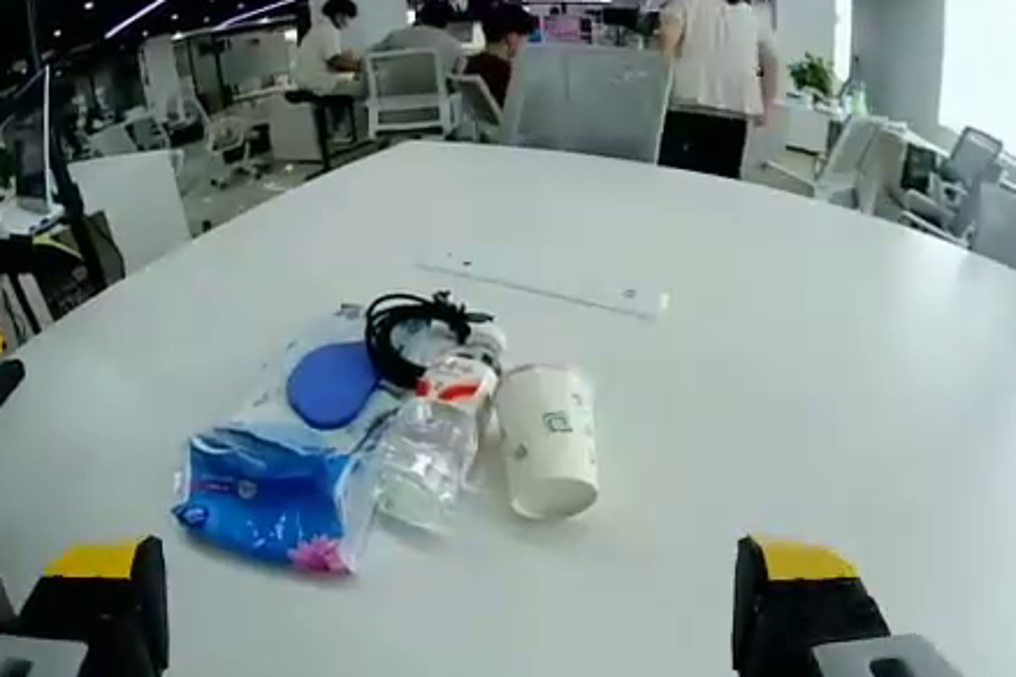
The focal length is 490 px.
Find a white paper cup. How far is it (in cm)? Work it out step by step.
Location: (543, 404)
Endpoints: (504, 444), (594, 438)
Span in the image = √((594 - 504)² + (444 - 438)²) = 90 px
Physical span ≈ 5.6 cm
Depth = focal length × physical span / span in the image = 490 × 5.6 / 90 = 30.5 cm
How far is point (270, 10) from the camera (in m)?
4.98
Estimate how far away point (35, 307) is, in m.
1.47
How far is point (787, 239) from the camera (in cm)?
62.0
